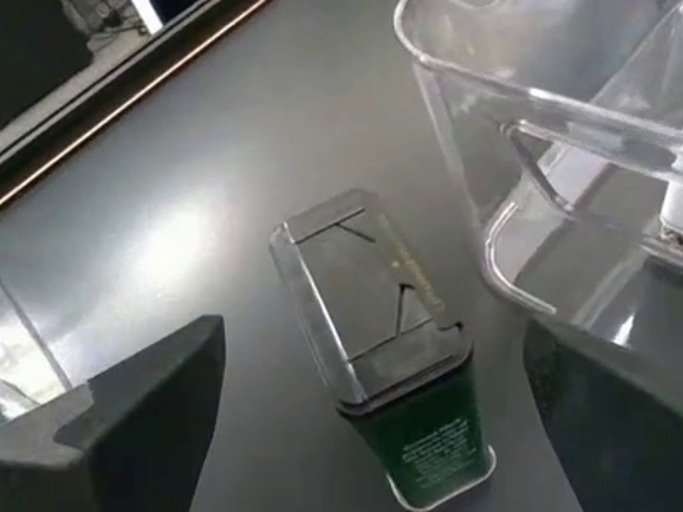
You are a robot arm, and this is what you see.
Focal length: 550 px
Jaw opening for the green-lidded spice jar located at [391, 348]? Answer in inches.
It measures about 1.1 inches.
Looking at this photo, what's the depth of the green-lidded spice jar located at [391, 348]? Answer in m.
Its depth is about 0.113 meters.
